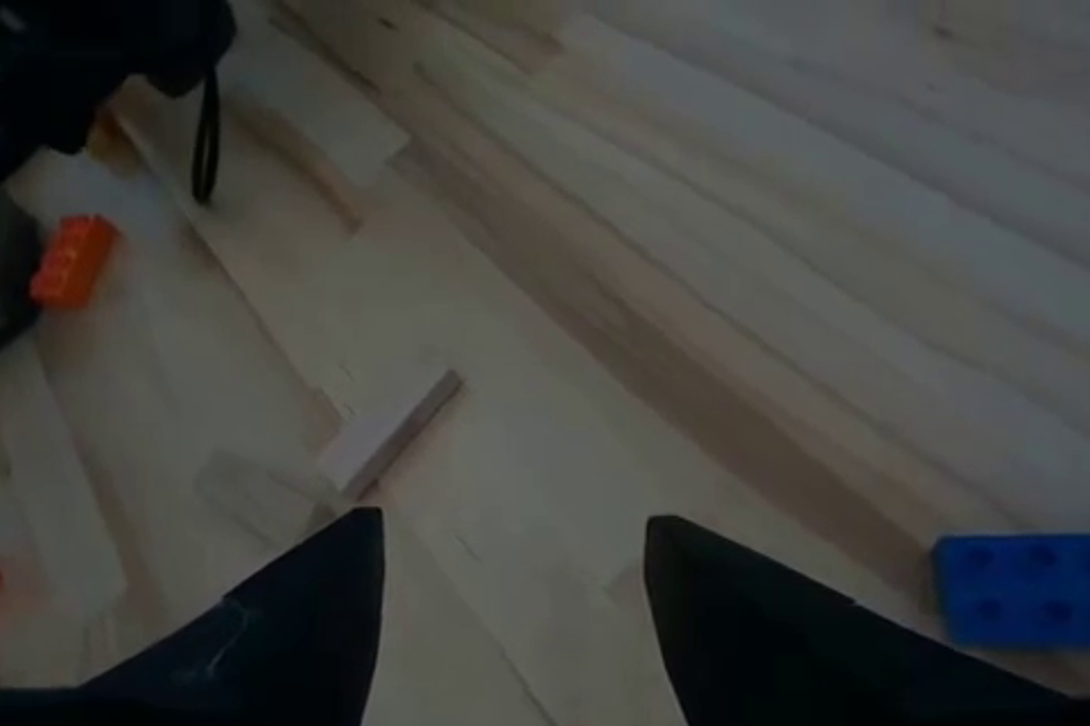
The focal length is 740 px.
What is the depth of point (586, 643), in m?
0.28
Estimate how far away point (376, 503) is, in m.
0.34
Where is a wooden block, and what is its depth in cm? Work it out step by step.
Pixel: (374, 437)
Edges: (331, 482), (446, 367)
Size in the image = √((446 − 331)² + (482 − 367)²) = 163 px
Physical size ≈ 7.6 cm
Depth = focal length × physical size / size in the image = 740 × 7.6 / 163 = 34.5 cm
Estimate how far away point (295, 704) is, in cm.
6.5
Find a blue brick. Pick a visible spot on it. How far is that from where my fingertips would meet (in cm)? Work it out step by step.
Where the fingertips would meet: pixel (524, 535), depth ≈ 10.9 cm
Blue brick: pixel (1039, 589), depth ≈ 21.7 cm
Ahead = object depth − fingertip depth = 21.7 − 10.9 = 10.8 cm
Right of the fingertips ≈ 16.5 cm
Down from the fingertips ≈ 3.5 cm
Straight-line distance = √(ahead² + right² + down²) = √(10.8² + 16.5² + 3.5²) = 20.0 cm
